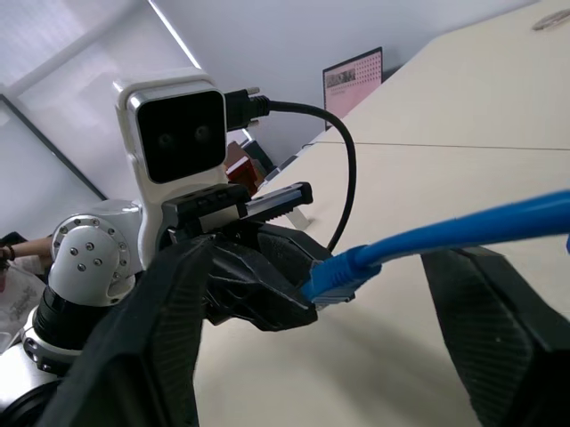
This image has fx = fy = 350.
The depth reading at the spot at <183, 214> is 155 millimetres.
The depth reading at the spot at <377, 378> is 229 millimetres.
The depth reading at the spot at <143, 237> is 177 millimetres.
